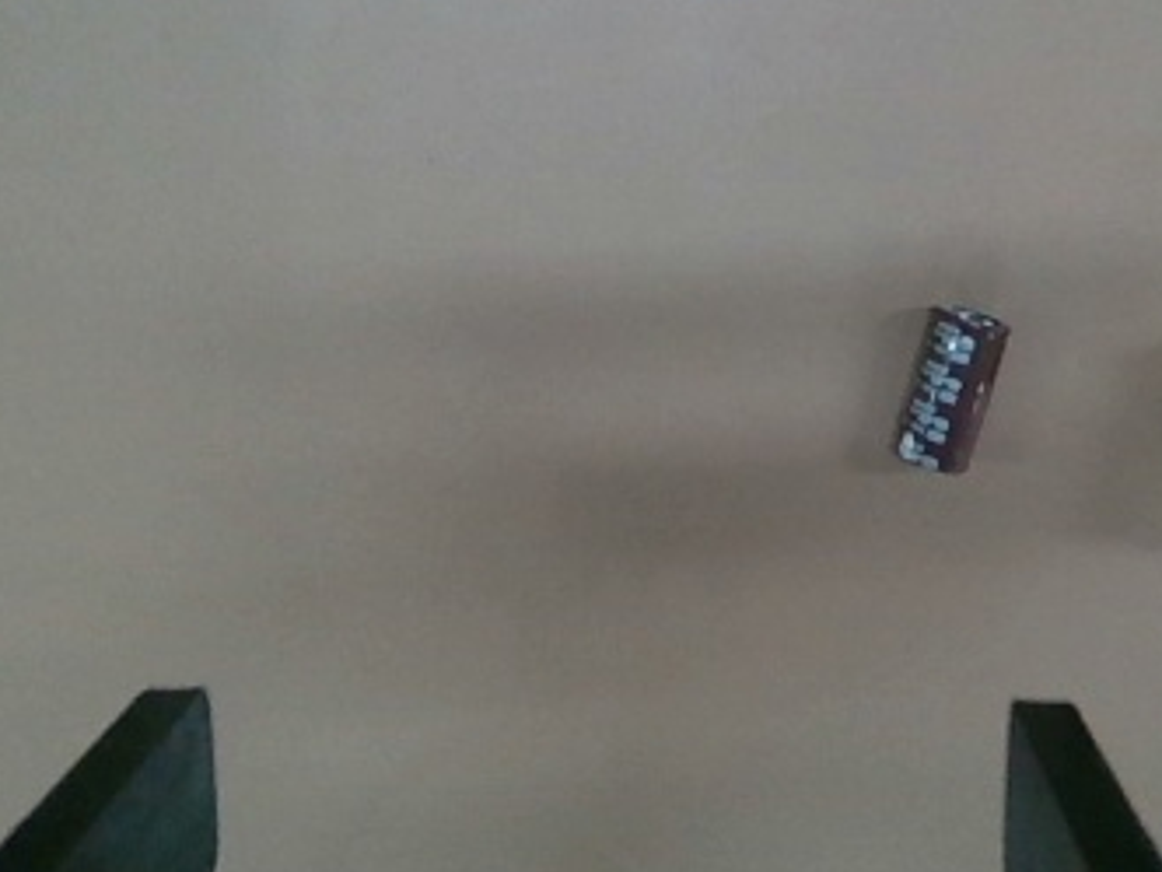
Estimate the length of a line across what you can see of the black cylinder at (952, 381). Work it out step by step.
Real span ≈ 6.5 cm
Edge pixels: (928, 466), (973, 308)
Span in the image = √((973 - 928)² + (466 - 308)²) = 164 px
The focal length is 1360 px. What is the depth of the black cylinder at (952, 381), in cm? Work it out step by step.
Depth = focal length · real span / span in the image = 1360 · 6.5 / 164 = 53.9 cm
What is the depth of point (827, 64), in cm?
53.5
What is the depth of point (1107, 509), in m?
0.570
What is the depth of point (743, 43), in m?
0.532
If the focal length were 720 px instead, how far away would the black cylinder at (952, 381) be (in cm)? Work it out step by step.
Depth = focal length · real span / span in the image = 720 · 6.5 / 164 = 28.5 cm
